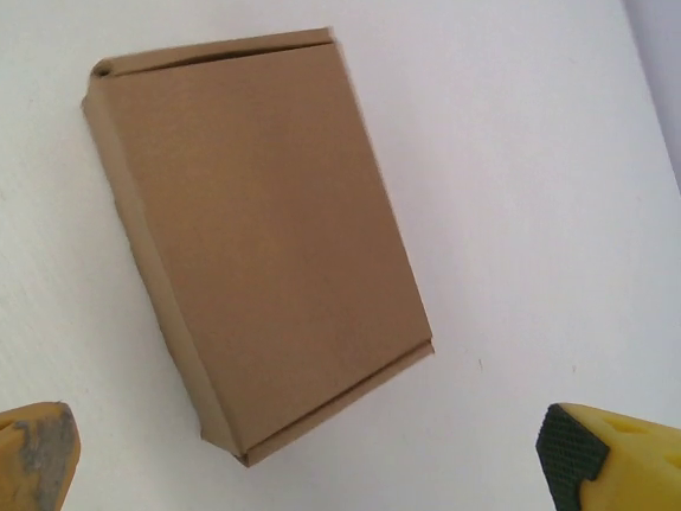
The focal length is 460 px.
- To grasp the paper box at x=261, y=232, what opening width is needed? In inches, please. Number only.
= 4.2
